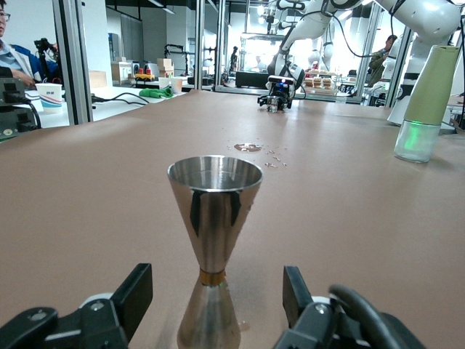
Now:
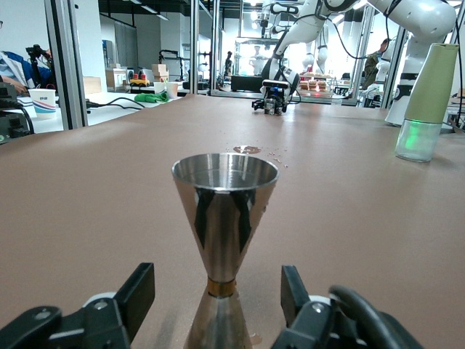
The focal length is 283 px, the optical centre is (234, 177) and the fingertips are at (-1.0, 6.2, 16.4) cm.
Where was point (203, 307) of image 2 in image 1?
[195, 296]
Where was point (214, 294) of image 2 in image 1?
[206, 283]
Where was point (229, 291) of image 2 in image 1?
[218, 281]
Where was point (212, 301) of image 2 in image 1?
[204, 290]
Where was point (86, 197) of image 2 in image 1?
[89, 192]
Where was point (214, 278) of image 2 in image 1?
[206, 269]
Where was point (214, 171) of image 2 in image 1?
[206, 172]
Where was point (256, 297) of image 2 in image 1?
[247, 289]
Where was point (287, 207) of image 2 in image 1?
[283, 205]
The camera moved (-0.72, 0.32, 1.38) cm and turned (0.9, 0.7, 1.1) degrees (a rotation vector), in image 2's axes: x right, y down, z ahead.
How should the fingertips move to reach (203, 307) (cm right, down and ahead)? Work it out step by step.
In image 1: (195, 296)
Lens distortion: small
Without the rotation = (195, 296) rotated by (-0.9, -0.7, -1.1) degrees = (194, 302)
Disparity in x = 194 - 203 = -9 px, too small to triangulate
Depth by eye ≈ 15.4 cm
Right of the camera = (x - centre x) * depth / focal length = (203 - 234) * 15.4 / 283 = -1.7 cm
Down from the camera = (y - centre y) * depth / focal length = (307 - 177) * 15.4 / 283 = 7.1 cm
Offset = (right, down, depth) - fingertips = (-1.7, 7.1, 15.4) - (-1.0, 6.2, 16.4) = (-0.7, 0.9, -1.0) cm
Between the fingers? yes
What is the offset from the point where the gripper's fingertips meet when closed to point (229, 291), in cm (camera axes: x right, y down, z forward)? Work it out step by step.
In image 1: (218, 281)
Lens distortion: small
Without the rotation = (218, 281) rotated by (-0.9, -0.7, -1.1) degrees = (216, 286)
Disparity in x = 216 - 229 = -13 px
Pixels from centre = 216 - 234 = -18 px
Depth = (focal length * move right - pixels from centre * move ahead) / disparity = (283 * (-0.72) - (-18) * 1.38) / (-13) = (-203.76 - (-24.84)) / (-13) = -178.92 / (-13) = 13.8 cm
Right of the camera = (x - centre x) * depth / focal length = (229 - 234) * 13.8 / 283 = -0.2 cm
Down from the camera = (y - centre y) * depth / focal length = (291 - 177) * 13.8 / 283 = 5.6 cm
Offset = (right, down, depth) - fingertips = (-0.2, 5.6, 13.8) - (-1.0, 6.2, 16.4) = (0.8, -0.6, -2.6) cm
Between the fingers? maybe
